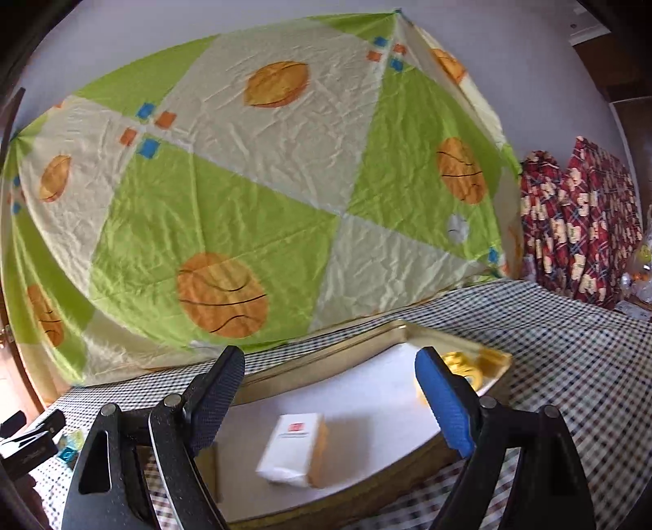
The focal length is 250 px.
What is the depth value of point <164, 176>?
35 centimeters
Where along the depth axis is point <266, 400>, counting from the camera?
29 centimeters
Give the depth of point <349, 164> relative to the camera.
42 centimeters
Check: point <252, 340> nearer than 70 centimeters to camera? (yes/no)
yes
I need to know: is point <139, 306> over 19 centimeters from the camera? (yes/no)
yes
